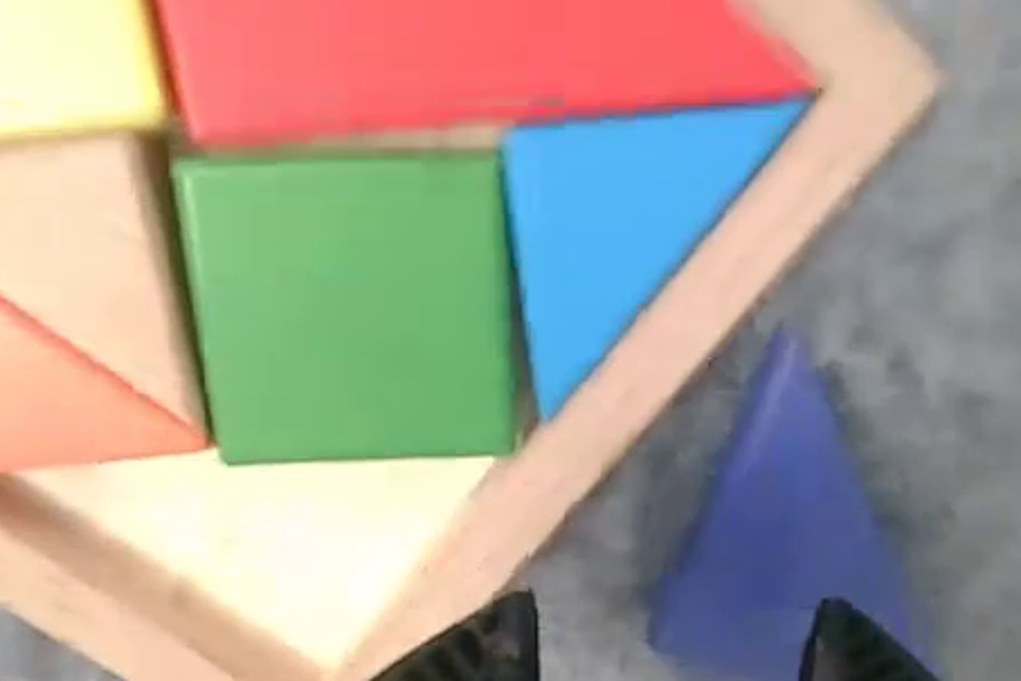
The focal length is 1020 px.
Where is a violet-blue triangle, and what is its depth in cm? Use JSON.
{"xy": [776, 533], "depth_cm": 13.9}
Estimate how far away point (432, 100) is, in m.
0.11
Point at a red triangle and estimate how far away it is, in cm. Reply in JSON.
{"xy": [444, 16], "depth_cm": 10.8}
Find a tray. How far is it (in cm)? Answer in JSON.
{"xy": [873, 88], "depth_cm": 11.5}
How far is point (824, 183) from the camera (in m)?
0.12
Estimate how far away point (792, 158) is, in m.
0.12
